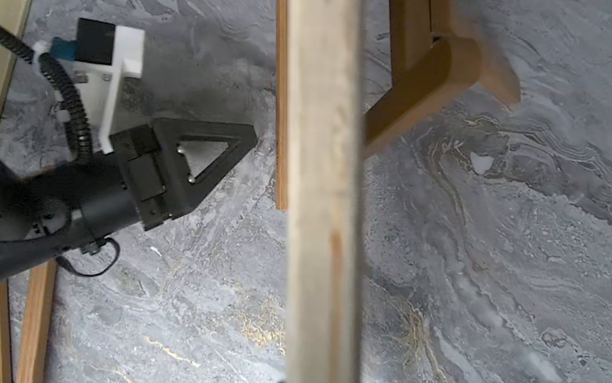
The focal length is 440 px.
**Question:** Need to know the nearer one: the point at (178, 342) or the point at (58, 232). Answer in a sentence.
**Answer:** Of the point at (58, 232) and the point at (178, 342), the one nearer the lens is the point at (58, 232).

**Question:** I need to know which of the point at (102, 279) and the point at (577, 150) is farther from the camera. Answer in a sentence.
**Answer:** Out of the point at (102, 279) and the point at (577, 150), the one further from the camera is the point at (102, 279).

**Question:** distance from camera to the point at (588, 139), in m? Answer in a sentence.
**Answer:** In camera coordinates, the point at (588, 139) has a depth of 0.397 metres.

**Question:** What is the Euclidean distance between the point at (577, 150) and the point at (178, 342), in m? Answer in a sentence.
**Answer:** Between the point at (577, 150) and the point at (178, 342), the distance is 0.420 metres.

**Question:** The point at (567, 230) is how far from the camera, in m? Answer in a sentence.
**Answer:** In camera coordinates, the point at (567, 230) has a depth of 0.398 metres.

